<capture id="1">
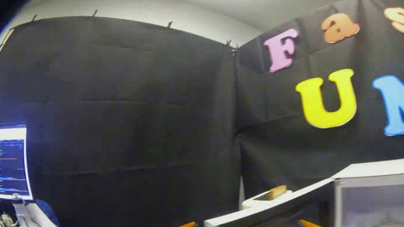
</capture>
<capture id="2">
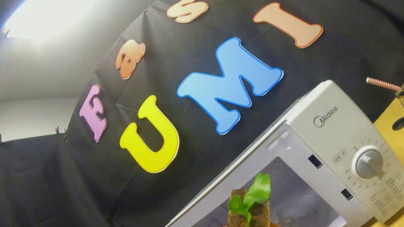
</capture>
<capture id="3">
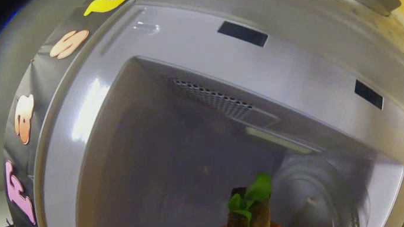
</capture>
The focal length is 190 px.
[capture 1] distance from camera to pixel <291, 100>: 976 mm
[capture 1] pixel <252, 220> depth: 208 mm
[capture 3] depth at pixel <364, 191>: 91 mm
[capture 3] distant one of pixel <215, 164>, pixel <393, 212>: pixel <215, 164>
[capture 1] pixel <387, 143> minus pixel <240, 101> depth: -798 mm
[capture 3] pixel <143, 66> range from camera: 96 mm
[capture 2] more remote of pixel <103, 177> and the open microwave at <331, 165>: pixel <103, 177>
